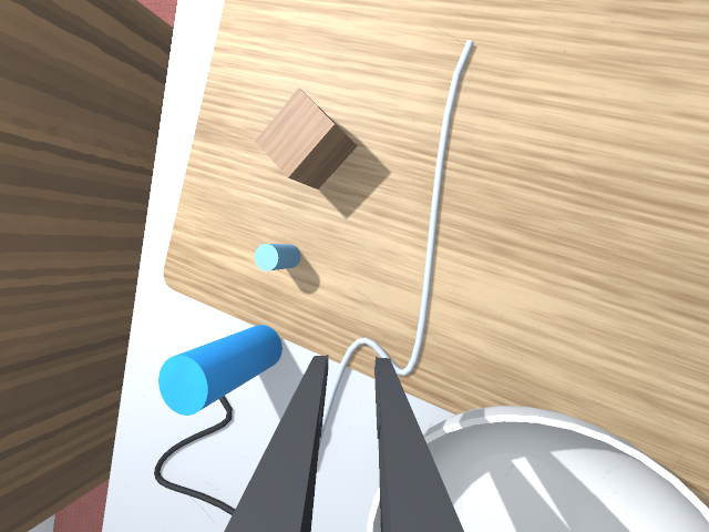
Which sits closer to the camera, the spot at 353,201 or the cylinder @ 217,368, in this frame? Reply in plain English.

Depth-wise, of the spot at 353,201 and the cylinder @ 217,368, the nearer is the cylinder @ 217,368.

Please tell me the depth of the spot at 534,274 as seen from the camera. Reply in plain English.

The scene depth at the spot at 534,274 is 19.9 centimeters.

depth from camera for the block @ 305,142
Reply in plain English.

Measured from the camera, the block @ 305,142 is 19.2 centimeters away.

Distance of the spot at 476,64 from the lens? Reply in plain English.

From the lens, the spot at 476,64 is about 20.3 centimeters away.

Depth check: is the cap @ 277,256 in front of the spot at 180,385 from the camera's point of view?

no

